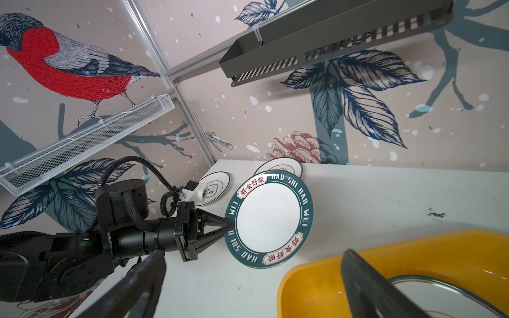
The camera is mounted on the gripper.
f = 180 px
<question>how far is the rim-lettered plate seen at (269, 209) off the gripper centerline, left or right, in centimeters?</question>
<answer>right by 3.0 centimeters</answer>
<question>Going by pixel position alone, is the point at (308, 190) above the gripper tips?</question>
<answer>yes</answer>
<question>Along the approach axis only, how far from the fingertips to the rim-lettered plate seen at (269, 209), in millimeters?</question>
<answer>about 213 millimeters</answer>
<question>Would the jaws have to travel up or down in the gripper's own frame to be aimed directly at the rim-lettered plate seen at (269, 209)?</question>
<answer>down</answer>
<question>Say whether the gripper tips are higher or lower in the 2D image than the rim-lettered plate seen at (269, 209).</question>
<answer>lower</answer>
